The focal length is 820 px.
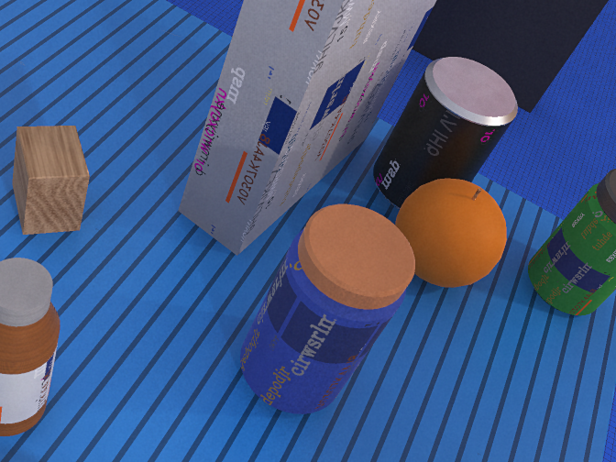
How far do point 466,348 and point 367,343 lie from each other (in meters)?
0.157

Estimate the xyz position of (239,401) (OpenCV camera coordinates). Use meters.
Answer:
(-0.042, 0.104, 0.496)

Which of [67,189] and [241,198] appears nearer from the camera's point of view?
[67,189]

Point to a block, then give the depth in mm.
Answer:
(49, 179), 491 mm

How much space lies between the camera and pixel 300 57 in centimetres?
45.2

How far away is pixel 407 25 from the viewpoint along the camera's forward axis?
57.1cm

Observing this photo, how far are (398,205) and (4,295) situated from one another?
35.8 centimetres

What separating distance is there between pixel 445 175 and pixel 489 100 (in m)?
0.064

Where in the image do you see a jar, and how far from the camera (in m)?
[326,307], 0.423 m

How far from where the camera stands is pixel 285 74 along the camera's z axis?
46.4 cm

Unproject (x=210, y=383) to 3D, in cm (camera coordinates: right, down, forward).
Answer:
(-6.0, 9.3, 49.7)

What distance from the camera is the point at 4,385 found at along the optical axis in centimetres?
39.5

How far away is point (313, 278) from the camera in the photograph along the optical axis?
0.421 metres

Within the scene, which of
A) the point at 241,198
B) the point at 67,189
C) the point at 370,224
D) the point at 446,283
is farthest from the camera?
the point at 446,283

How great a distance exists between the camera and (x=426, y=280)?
594 millimetres

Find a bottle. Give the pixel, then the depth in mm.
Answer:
(11, 348), 377 mm

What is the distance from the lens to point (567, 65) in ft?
8.585

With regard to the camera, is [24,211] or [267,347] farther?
[24,211]

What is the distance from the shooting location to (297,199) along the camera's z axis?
24.45 inches
